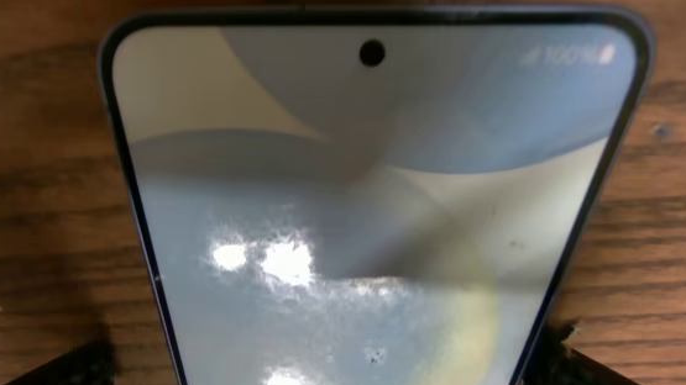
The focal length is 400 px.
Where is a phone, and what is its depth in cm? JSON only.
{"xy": [367, 149], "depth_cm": 6.8}
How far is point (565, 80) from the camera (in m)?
0.061
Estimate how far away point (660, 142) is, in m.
0.067
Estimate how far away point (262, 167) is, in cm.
6.9
